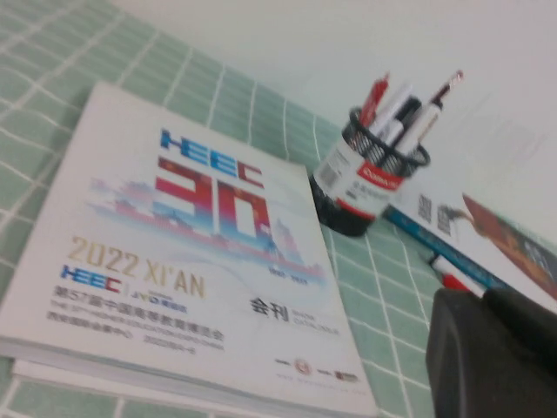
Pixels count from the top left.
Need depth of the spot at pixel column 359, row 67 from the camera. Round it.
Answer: 75 centimetres
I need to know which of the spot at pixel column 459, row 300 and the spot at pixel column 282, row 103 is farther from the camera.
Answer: The spot at pixel column 282, row 103
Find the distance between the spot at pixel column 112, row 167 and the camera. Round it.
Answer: 39 centimetres
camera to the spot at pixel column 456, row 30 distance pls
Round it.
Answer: 71 centimetres
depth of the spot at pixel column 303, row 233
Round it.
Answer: 45 centimetres
